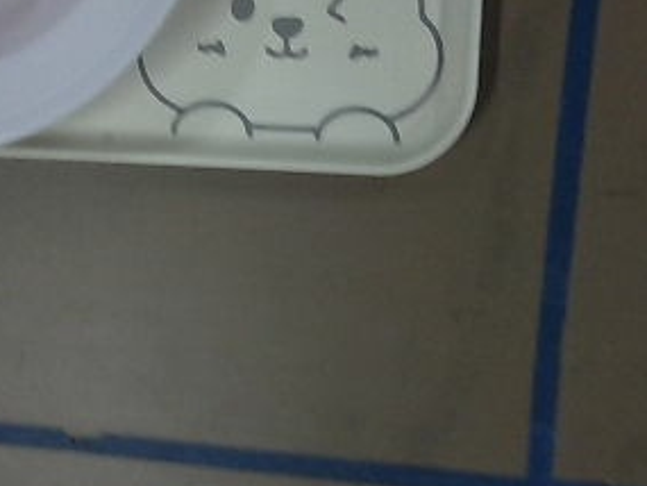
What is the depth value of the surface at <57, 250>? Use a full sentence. The camera is separated from the surface at <57, 250> by 16.7 in.
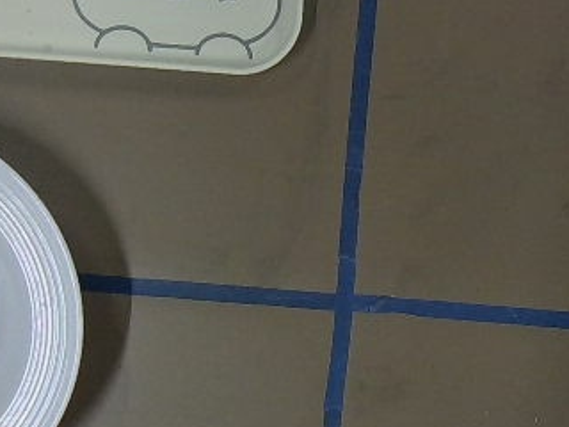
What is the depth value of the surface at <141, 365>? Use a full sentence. The camera is separated from the surface at <141, 365> by 19.0 in.
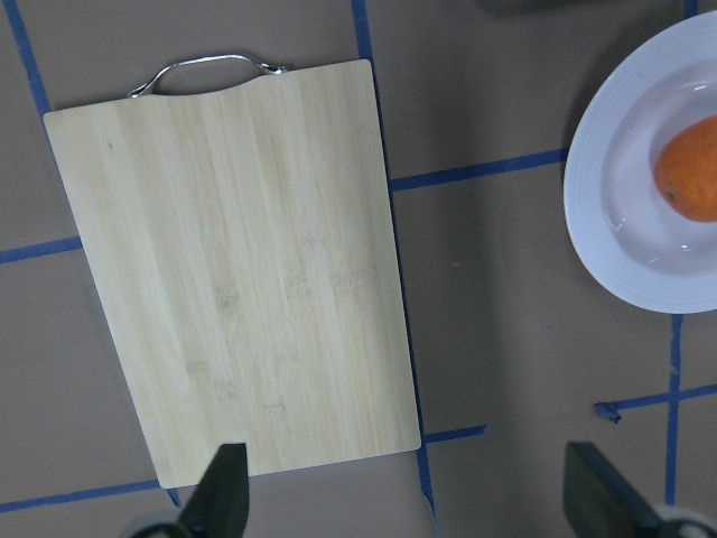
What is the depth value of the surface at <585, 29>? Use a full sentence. The camera is separated from the surface at <585, 29> by 15.4 in.
